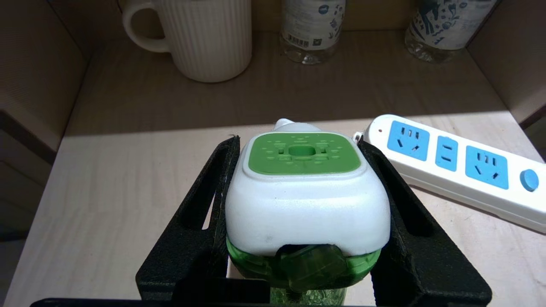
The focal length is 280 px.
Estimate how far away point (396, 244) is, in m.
0.076
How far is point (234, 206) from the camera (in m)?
0.077
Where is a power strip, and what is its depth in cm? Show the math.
Location: (465, 166)
Opposite edges: (444, 196), (465, 138)
Span in pixels = sqrt((465 - 444)^2 + (196 - 138)^2) = 62 px
Real span ≈ 5.4 cm
Distance from the camera = focal length * real span / span in pixels = 280 * 5.4 / 62 = 24.4 cm
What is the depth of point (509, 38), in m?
0.296
